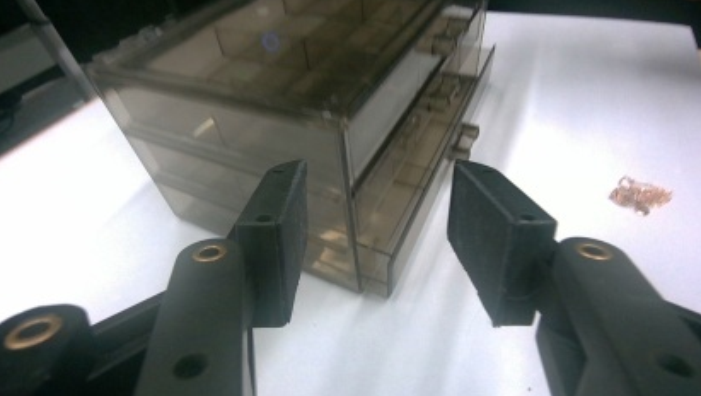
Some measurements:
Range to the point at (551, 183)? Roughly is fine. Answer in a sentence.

The point at (551, 183) sits about 24 cm away.

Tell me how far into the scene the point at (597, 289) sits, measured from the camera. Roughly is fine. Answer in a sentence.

The point at (597, 289) sits about 6 cm away.

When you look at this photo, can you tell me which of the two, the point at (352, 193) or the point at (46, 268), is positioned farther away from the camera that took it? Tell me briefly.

Farther: the point at (46, 268)

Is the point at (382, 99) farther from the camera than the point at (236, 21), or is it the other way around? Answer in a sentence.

The point at (236, 21) is farther.

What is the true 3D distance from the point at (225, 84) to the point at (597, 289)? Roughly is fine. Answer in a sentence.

It comes to 14 cm.

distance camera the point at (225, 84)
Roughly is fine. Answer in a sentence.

The point at (225, 84) sits about 15 cm away.

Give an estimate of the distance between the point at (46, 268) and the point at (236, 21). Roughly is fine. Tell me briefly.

Approximately 19 cm.

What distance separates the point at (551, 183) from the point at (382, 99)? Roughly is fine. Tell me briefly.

Somewhere around 15 cm.

